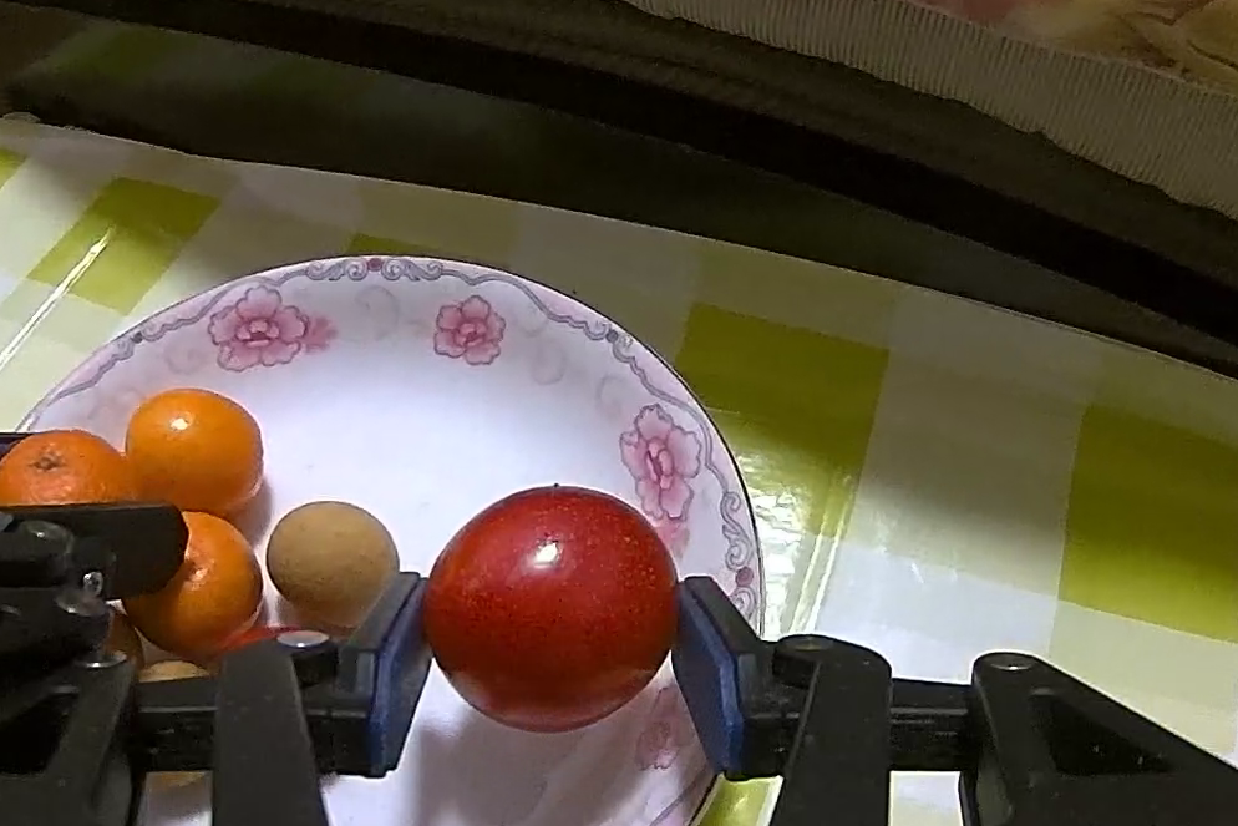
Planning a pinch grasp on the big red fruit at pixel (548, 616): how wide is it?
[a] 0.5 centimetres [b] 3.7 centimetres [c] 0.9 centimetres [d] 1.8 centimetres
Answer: [b]
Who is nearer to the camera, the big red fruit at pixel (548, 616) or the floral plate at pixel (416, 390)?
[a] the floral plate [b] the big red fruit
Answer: [b]
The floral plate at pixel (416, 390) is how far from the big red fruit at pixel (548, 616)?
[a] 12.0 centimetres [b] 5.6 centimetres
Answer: [a]
